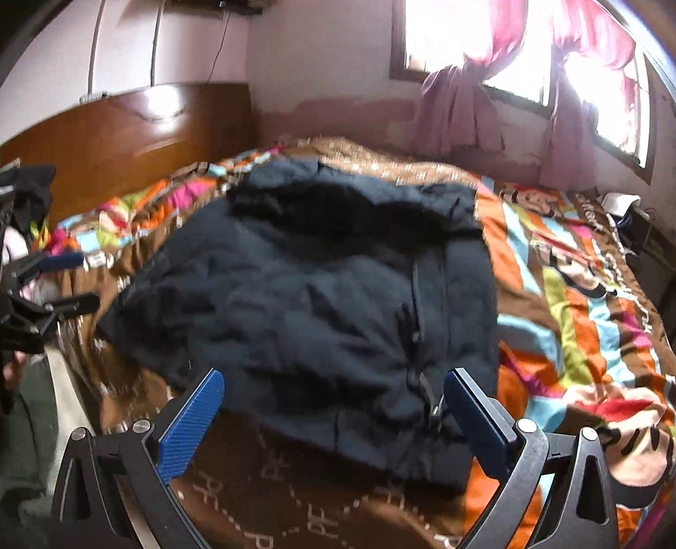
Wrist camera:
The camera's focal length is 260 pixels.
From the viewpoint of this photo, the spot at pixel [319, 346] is 20.7 centimeters away.
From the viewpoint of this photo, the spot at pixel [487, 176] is 114.5 centimeters away.
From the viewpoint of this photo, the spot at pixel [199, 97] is 96.7 centimeters away.
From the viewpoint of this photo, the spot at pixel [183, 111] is 91.0 centimeters away.
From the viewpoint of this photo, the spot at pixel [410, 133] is 122.3 centimeters away.
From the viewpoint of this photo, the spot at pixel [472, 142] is 105.5 centimeters away.
